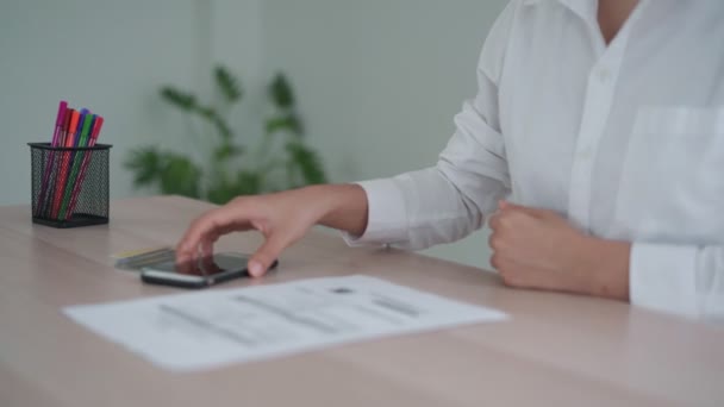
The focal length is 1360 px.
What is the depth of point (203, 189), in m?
3.627
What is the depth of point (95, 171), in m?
1.511
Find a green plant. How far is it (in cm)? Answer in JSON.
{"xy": [229, 151], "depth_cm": 354.2}
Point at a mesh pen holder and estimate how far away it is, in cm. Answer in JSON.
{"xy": [69, 185], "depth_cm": 149.3}
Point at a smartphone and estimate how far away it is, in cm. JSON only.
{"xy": [198, 270], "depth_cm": 118.2}
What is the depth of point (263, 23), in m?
3.715
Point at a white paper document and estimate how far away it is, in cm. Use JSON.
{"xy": [272, 319], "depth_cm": 103.9}
